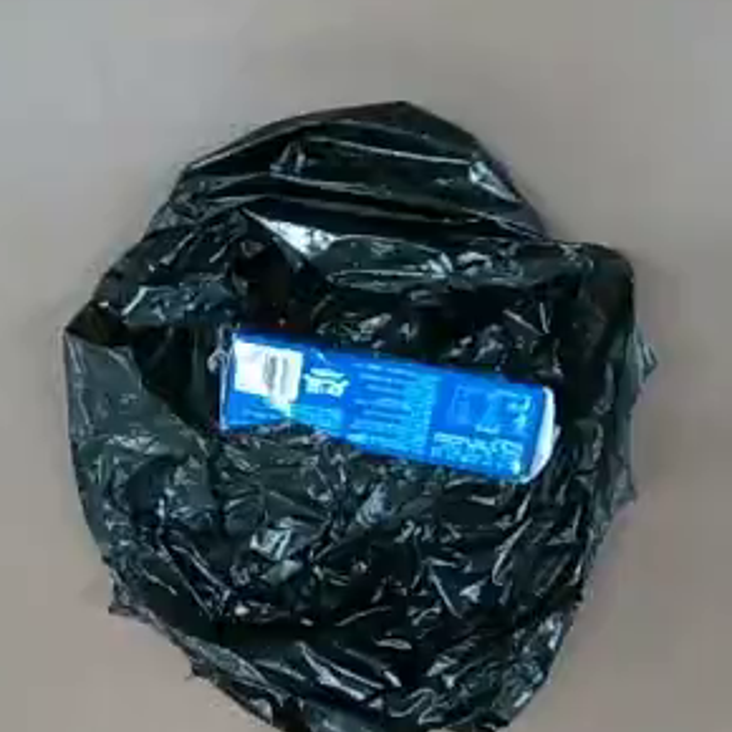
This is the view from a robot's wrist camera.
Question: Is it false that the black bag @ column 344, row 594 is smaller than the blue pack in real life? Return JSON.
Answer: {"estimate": "yes"}

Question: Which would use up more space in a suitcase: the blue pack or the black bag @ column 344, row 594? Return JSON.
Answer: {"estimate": "the black bag"}

